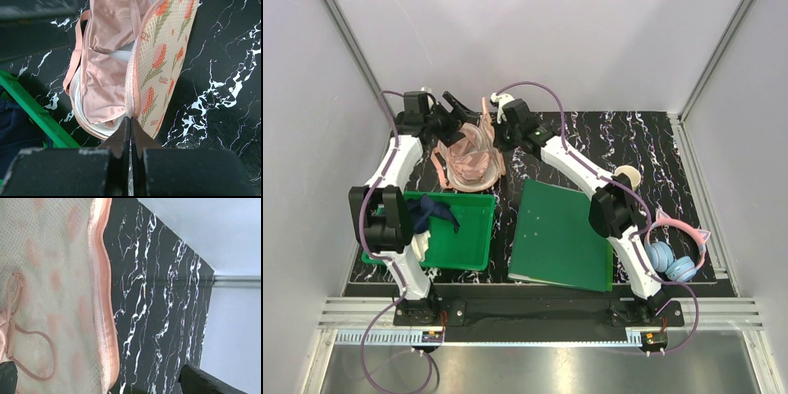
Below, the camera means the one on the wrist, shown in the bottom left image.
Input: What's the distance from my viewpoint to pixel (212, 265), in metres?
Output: 0.87 m
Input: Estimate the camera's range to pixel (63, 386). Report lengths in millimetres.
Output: 243 mm
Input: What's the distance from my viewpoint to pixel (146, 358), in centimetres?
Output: 60 cm
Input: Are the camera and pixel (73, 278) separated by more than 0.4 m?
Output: no
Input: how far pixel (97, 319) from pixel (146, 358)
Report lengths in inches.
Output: 17 in
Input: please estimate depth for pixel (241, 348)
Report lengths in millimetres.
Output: 888 mm
